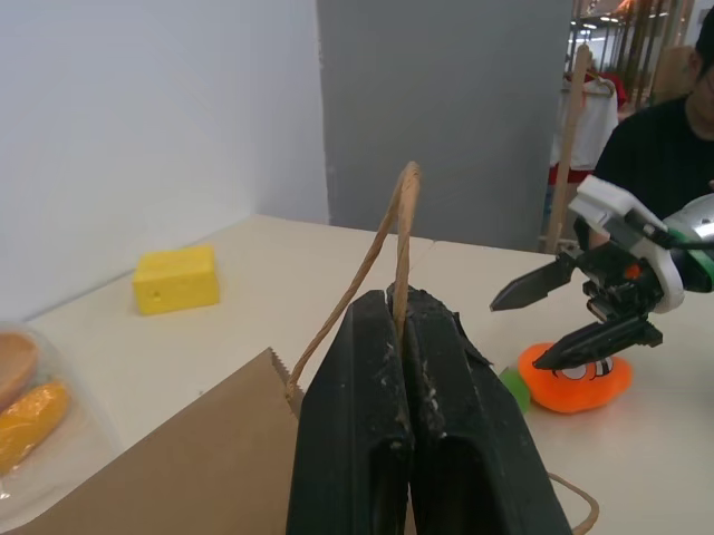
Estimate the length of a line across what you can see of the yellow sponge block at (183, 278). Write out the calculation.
Actual size ≈ 10.5 cm
Edge pixels: (134, 286), (216, 274)
Size in pixels = √((216 − 134)² + (286 − 274)²) = 83 px
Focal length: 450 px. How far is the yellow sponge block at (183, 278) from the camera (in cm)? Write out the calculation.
Depth = focal length × actual size ÷ size in pixels = 450 × 10.5 ÷ 83 = 56.9 cm
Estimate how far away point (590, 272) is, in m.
0.329
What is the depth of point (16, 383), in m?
0.396
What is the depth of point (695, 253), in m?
0.294
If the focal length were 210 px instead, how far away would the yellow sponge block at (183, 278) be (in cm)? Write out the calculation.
Depth = focal length × actual size ÷ size in pixels = 210 × 10.5 ÷ 83 = 26.6 cm
